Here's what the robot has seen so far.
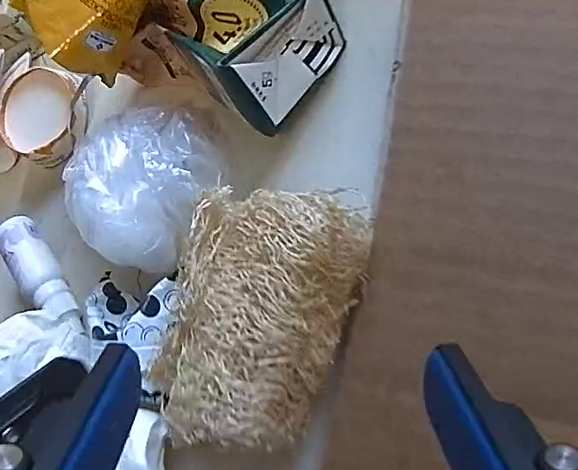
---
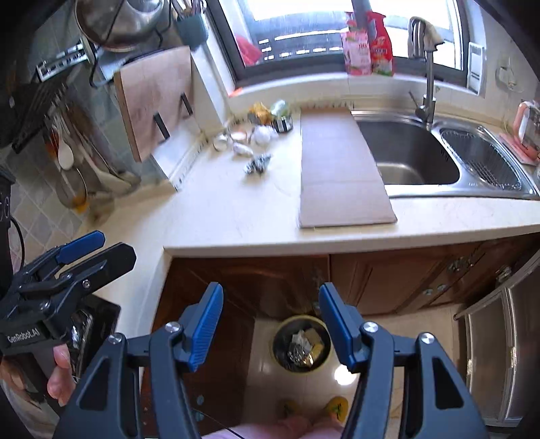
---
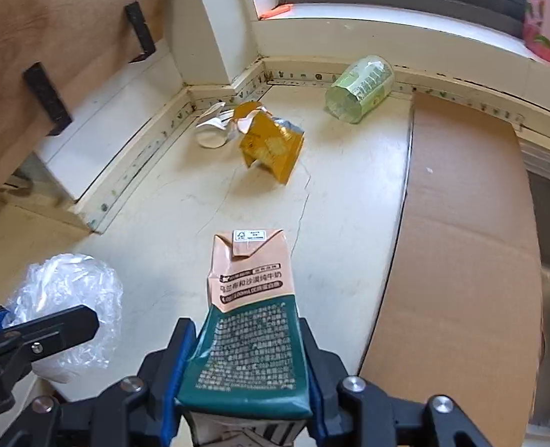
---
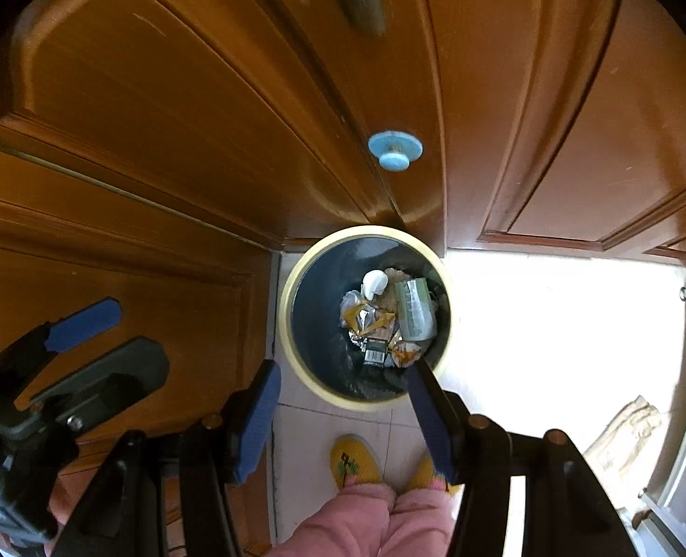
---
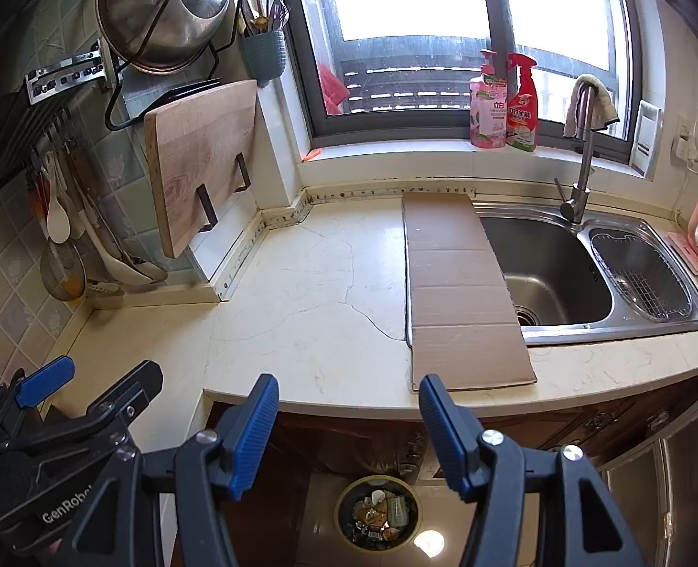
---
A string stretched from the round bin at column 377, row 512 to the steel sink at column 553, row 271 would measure 87.1 cm.
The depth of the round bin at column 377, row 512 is 70.6 cm.
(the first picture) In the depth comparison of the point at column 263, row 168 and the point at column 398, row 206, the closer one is the point at column 398, row 206.
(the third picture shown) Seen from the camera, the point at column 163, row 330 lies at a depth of 25.1 cm.
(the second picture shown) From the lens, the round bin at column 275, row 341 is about 73.0 cm away.
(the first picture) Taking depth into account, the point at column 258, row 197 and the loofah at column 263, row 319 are 3.6 cm apart.
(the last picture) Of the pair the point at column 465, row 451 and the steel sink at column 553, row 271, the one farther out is the steel sink at column 553, row 271.
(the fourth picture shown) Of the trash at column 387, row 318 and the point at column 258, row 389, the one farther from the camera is the trash at column 387, row 318.
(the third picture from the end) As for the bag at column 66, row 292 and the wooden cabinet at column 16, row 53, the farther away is the wooden cabinet.
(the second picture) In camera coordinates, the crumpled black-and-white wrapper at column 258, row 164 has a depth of 44.1 cm.
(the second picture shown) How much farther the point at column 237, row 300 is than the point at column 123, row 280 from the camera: 33.1 cm.
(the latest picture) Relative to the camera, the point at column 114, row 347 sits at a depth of 47.9 cm.
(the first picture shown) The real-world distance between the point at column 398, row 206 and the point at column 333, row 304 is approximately 3.8 cm.
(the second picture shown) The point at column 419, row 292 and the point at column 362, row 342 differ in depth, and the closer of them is the point at column 362, row 342.
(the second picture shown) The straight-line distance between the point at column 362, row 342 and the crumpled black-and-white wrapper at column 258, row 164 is 42.2 cm.
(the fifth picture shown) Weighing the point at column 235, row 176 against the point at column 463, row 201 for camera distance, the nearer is the point at column 235, row 176.
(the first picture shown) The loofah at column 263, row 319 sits 14.2 cm from the camera.
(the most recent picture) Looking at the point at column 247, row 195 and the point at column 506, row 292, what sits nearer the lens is the point at column 506, row 292.
